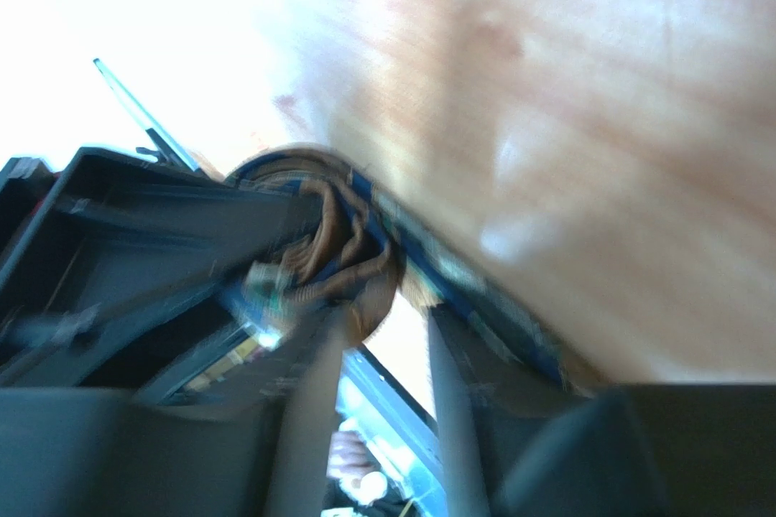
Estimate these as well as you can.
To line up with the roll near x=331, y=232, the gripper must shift left.
